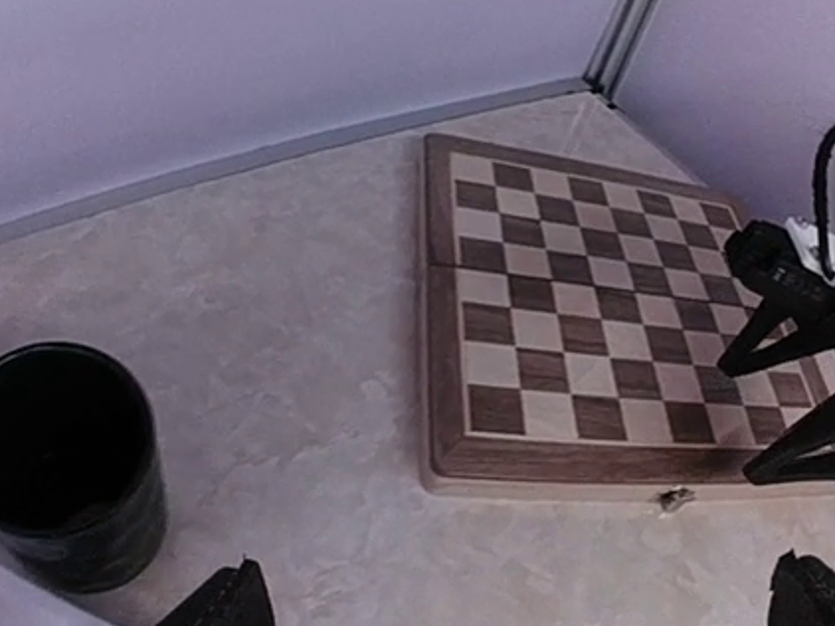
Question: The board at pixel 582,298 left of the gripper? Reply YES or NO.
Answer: NO

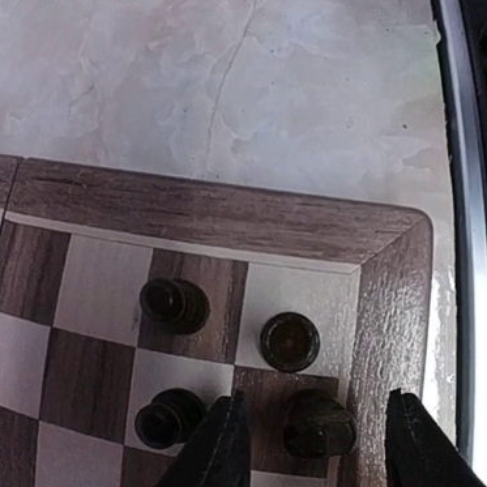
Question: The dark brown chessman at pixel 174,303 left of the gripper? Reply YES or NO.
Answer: YES

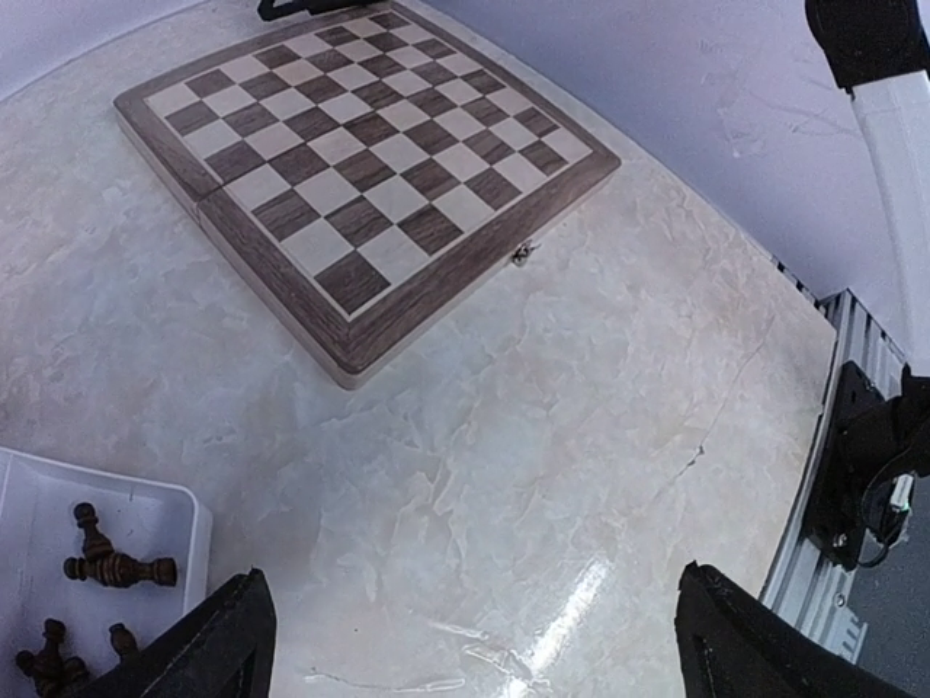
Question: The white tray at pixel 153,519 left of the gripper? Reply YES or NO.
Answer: YES

